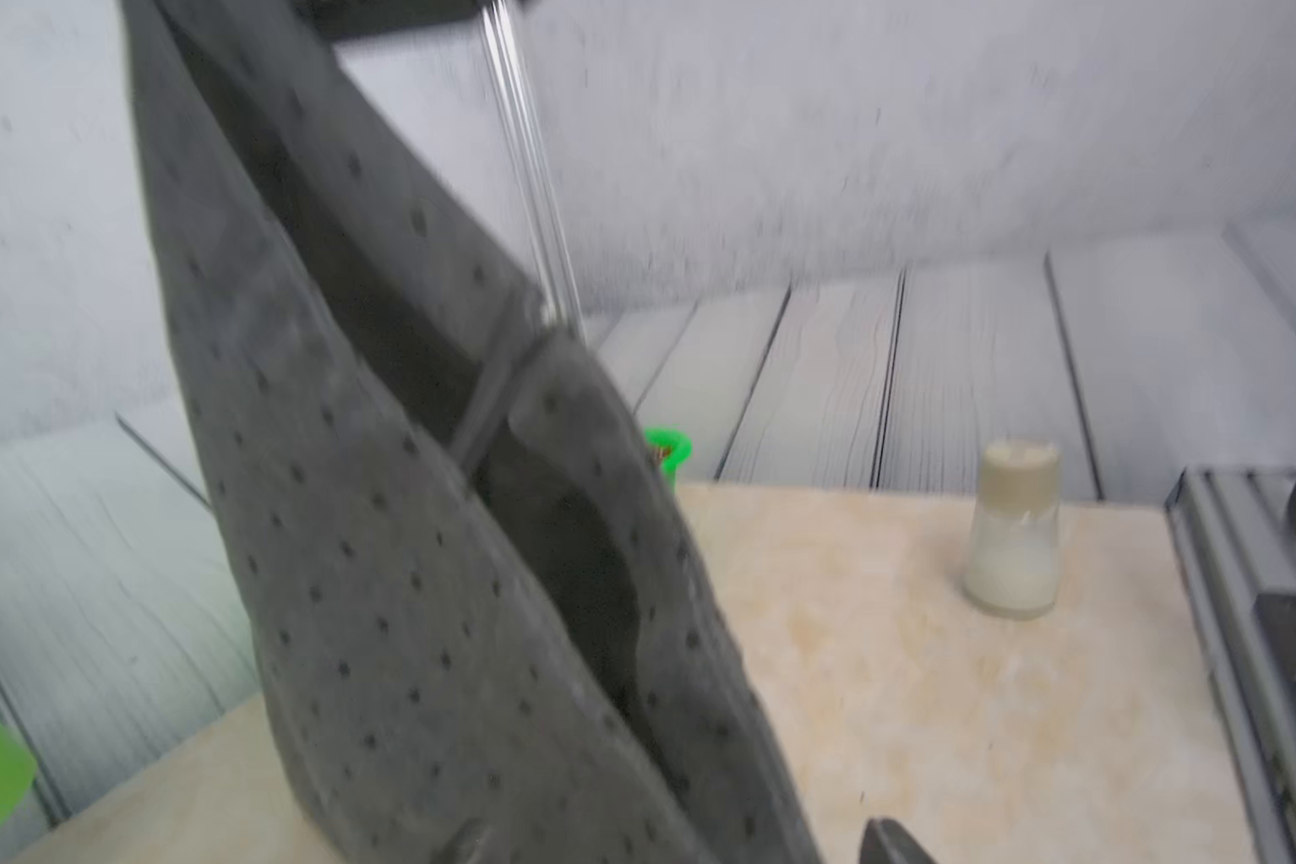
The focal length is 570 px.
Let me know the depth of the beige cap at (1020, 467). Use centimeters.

38.9 cm.

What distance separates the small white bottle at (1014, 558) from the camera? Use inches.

15.9 in.

